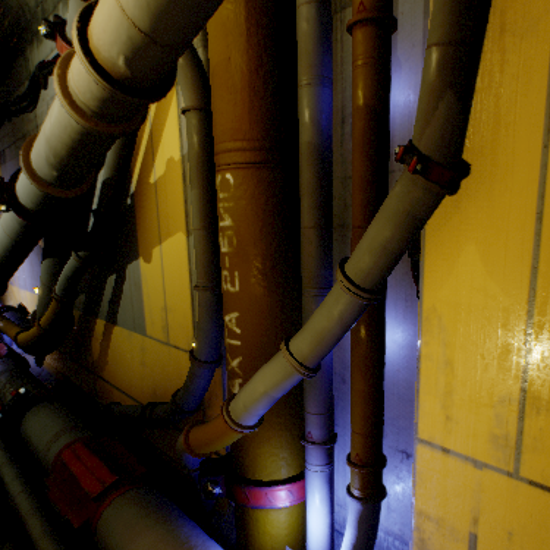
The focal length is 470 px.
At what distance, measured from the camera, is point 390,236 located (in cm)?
246

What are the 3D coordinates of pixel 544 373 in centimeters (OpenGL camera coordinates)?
(136, -49, -219)

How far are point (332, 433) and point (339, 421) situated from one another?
0.29 metres

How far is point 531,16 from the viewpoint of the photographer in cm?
222

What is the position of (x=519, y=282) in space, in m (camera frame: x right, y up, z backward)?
(1.24, -0.04, -2.28)

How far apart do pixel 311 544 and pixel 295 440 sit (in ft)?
3.03

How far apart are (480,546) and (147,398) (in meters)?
4.99

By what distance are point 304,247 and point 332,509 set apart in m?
2.28

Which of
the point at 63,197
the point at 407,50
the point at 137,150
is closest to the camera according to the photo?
the point at 407,50

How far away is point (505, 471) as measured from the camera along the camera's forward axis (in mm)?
2363

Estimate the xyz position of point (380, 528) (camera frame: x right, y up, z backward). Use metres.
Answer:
(0.92, -2.20, -3.74)

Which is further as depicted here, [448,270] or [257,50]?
[257,50]

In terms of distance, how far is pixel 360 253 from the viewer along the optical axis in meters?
2.61

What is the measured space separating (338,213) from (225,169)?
0.96 metres

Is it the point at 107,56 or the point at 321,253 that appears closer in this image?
the point at 107,56

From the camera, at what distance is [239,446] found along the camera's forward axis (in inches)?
162

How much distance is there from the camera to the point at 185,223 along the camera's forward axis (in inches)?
202

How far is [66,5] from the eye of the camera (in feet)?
24.0

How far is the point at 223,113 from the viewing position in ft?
12.7

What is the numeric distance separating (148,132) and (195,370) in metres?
2.73

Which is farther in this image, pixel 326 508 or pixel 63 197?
pixel 63 197

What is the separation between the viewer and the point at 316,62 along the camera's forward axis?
3.51m

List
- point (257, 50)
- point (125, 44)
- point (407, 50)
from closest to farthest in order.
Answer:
1. point (125, 44)
2. point (407, 50)
3. point (257, 50)
